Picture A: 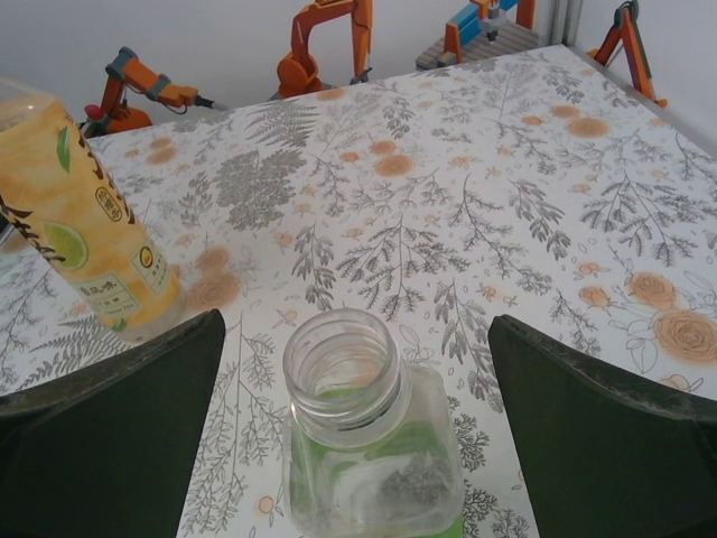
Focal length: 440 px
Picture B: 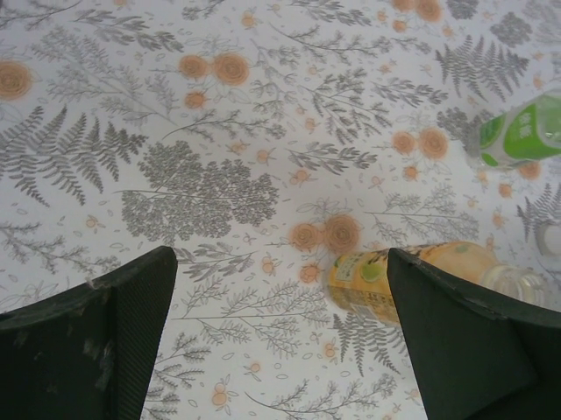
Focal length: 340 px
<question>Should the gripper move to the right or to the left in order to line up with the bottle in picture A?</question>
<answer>left</answer>
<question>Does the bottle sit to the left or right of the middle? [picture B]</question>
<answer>right</answer>
